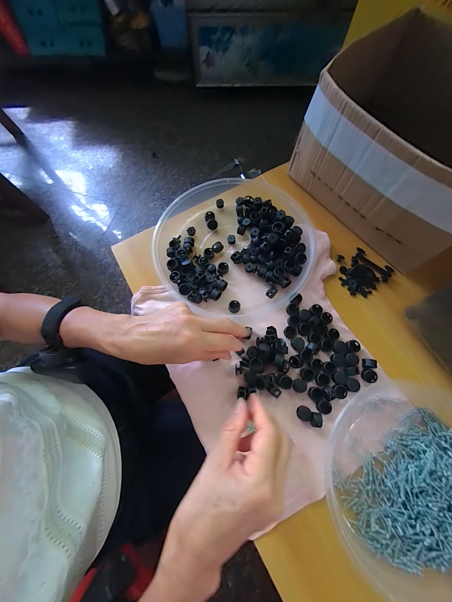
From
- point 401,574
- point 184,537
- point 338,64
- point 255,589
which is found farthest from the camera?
point 255,589

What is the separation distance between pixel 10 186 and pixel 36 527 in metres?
1.16

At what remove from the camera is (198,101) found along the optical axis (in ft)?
3.69

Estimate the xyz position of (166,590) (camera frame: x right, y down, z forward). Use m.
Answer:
(-0.044, 0.213, 0.161)

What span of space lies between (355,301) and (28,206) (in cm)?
130.2

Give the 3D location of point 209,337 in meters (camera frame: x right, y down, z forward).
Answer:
(-0.017, 0.038, 0.228)

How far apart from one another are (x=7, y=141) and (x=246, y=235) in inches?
60.59

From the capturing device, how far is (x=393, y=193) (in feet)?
0.86

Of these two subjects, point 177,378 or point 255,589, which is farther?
point 255,589

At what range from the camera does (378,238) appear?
327 mm

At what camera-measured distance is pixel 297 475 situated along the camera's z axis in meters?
0.26

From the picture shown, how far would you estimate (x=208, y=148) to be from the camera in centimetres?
117.0

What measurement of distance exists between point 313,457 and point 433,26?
59.2cm

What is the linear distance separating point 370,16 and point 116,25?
51.03 inches

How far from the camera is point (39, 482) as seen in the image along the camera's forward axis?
7.90 inches

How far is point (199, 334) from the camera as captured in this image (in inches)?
8.78

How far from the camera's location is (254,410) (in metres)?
0.22

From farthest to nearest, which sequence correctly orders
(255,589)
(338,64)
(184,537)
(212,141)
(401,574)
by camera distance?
1. (212,141)
2. (255,589)
3. (338,64)
4. (401,574)
5. (184,537)

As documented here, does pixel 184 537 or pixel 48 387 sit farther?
pixel 48 387

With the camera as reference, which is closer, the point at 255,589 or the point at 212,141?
the point at 255,589

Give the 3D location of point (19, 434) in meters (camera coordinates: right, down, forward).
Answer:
(-0.184, 0.119, 0.195)

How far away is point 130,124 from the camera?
3.910 feet

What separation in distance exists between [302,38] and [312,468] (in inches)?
60.91
